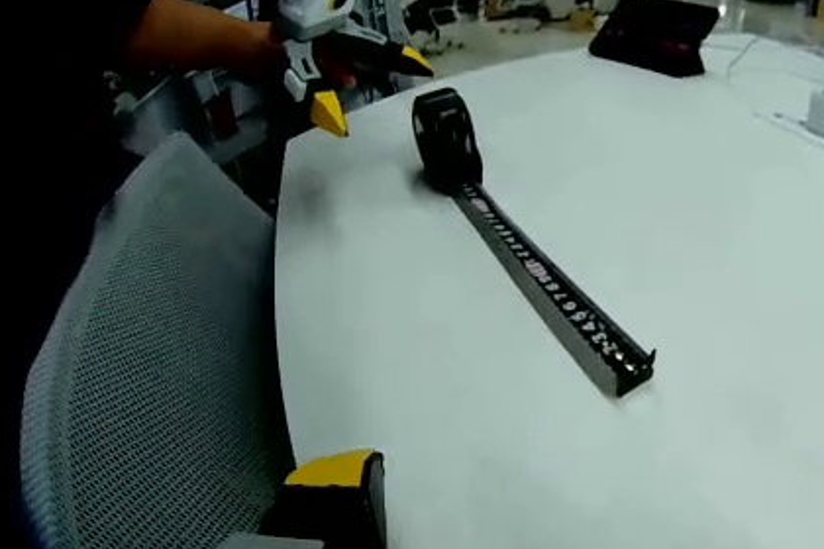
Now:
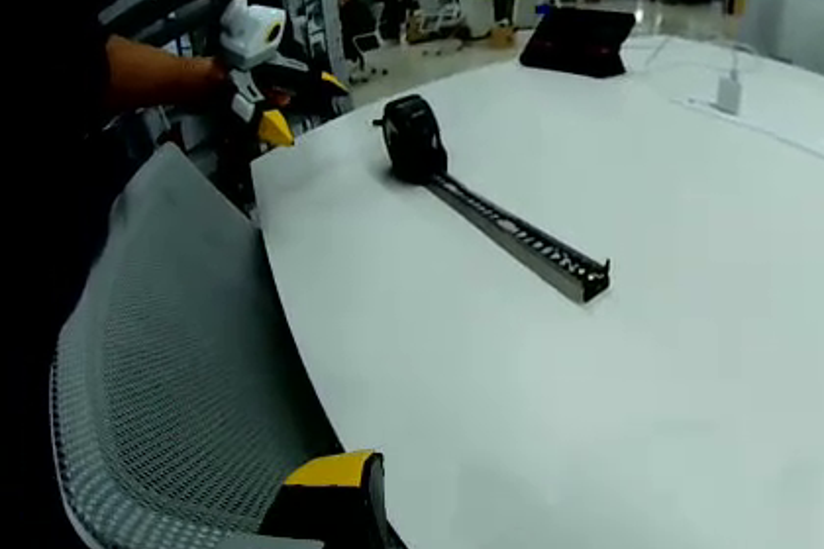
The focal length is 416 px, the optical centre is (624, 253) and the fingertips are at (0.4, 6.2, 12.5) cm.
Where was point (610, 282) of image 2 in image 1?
[653, 373]
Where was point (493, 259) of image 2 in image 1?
[513, 301]
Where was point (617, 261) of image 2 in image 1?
[663, 346]
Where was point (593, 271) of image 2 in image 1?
[633, 359]
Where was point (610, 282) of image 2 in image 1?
[653, 373]
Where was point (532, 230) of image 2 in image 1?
[566, 283]
